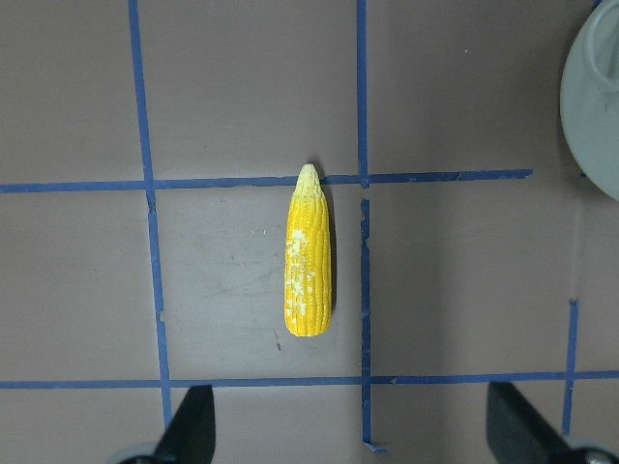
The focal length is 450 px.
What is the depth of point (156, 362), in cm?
54.5
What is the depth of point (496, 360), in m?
0.54
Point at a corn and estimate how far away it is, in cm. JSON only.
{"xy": [308, 246], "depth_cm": 46.3}
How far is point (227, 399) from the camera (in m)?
0.55
